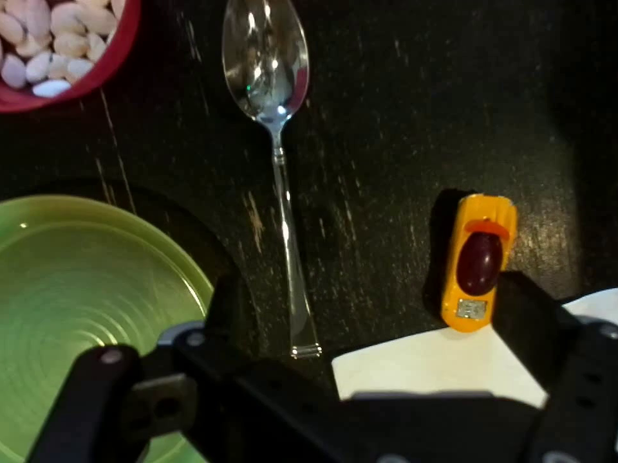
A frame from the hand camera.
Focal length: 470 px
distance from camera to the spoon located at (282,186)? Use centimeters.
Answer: roughly 25.1 cm
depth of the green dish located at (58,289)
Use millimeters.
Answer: roughly 257 mm
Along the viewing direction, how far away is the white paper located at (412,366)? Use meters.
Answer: roughly 0.266 m
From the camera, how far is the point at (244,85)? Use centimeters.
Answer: roughly 23.2 cm
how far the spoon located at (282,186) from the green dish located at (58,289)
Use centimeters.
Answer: roughly 13.9 cm
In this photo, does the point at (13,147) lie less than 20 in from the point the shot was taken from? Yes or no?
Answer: yes
